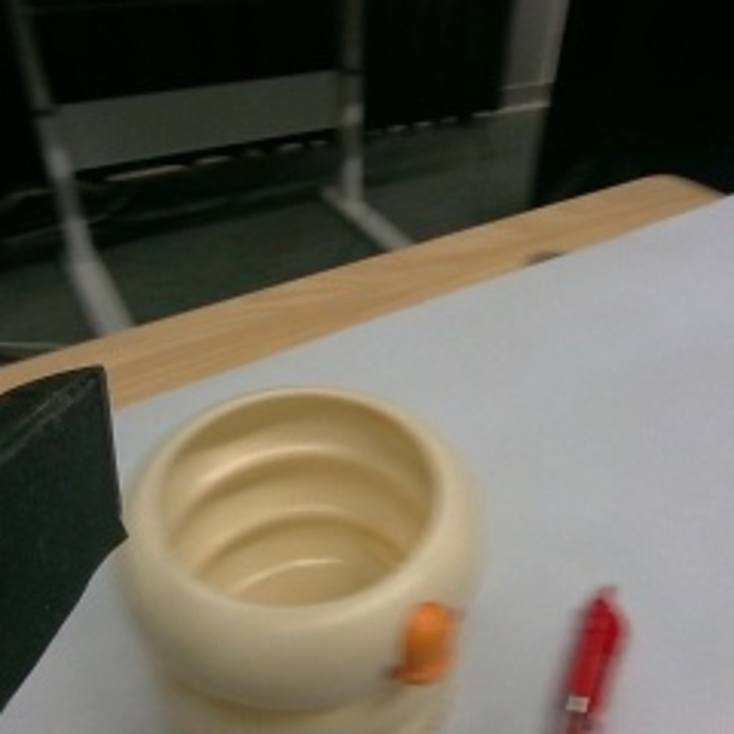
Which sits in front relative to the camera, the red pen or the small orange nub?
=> small orange nub
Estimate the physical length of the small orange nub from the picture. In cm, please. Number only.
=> 2.0
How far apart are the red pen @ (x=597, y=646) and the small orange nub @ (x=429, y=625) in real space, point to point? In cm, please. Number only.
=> 11.6
